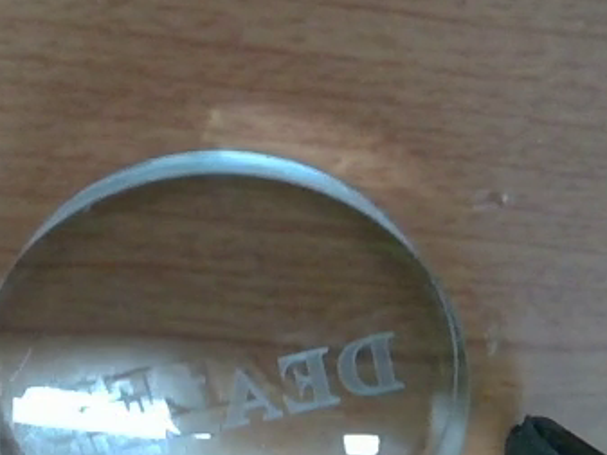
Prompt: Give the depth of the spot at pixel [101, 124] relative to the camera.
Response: 8.1 centimeters.

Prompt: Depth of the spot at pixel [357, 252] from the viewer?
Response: 9.1 centimeters.

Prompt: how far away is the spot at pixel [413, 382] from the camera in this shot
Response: 9.9 centimeters.

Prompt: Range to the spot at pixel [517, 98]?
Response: 8.7 centimeters.

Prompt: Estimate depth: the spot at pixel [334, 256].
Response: 9.1 centimeters.

